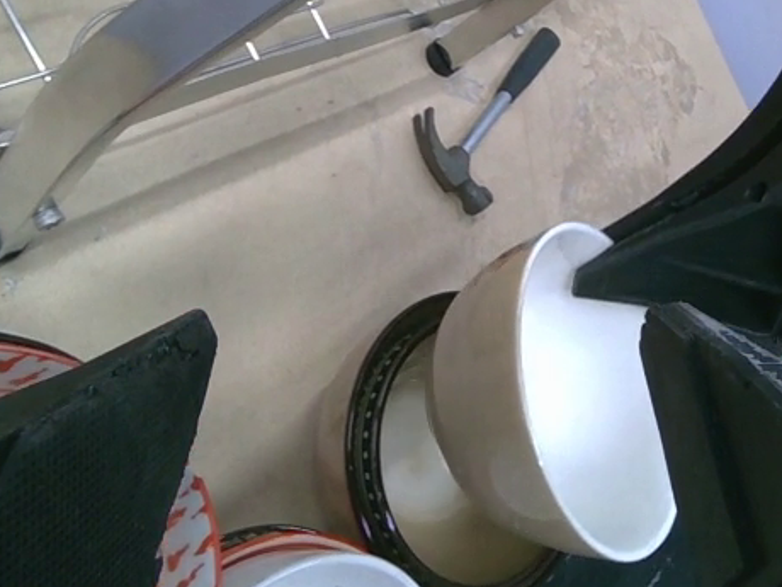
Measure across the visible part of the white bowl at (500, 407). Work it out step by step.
True size ≈ 9.5 cm
Edges: (520, 246), (566, 550)
Size in pixels = √((566 − 520)² + (550 − 246)²) = 307 px
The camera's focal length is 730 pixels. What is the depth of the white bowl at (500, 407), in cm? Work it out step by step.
Distance from the camera = focal length × true size ÷ size in pixels = 730 × 9.5 ÷ 307 = 22.6 cm
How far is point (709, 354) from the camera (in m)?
0.12
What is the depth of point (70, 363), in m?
0.18
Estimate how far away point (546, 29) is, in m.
0.52
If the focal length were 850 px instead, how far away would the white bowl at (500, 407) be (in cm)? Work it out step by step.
Distance from the camera = focal length × true size ÷ size in pixels = 850 × 9.5 ÷ 307 = 26.3 cm
